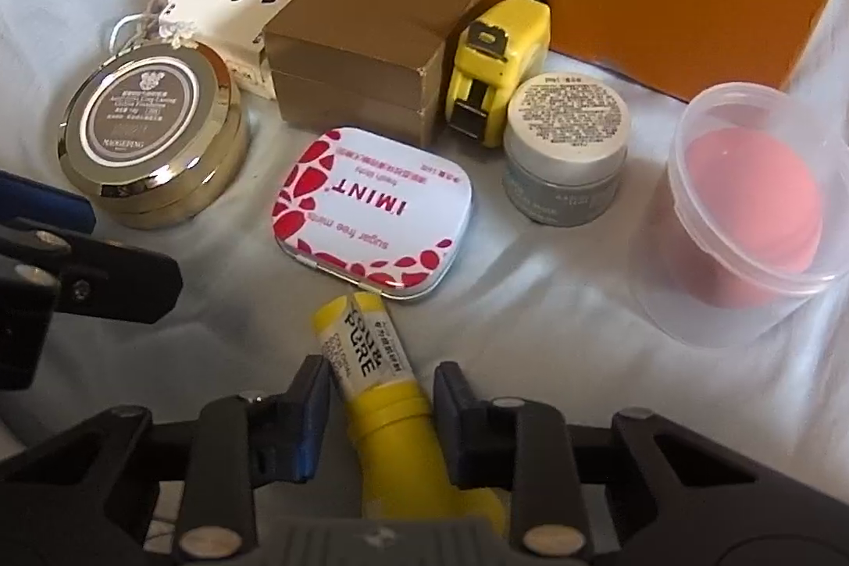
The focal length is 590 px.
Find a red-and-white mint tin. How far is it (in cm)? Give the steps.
Pixel: (369, 210)
Edge pixels: (286, 179), (457, 243)
Apparent size = sqrt((457 - 286)^2 + (243 - 179)^2) = 183 px
True size: about 5.7 cm
Distance = focal length * true size / apparent size = 590 * 5.7 / 183 = 18.4 cm
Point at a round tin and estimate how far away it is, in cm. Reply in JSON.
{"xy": [152, 132], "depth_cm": 18.9}
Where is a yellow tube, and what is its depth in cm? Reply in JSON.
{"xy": [387, 407], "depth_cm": 12.6}
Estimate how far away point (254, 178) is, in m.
0.201
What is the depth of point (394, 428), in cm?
12.4
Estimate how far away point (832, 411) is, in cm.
13.9
